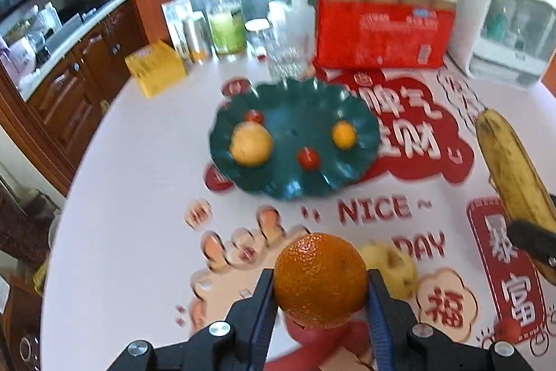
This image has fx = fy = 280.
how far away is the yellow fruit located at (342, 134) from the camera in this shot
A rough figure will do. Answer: Its depth is about 0.36m.
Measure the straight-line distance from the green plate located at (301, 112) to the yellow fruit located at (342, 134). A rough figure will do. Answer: approx 0.09m
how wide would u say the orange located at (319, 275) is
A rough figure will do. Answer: It's about 0.04m across.
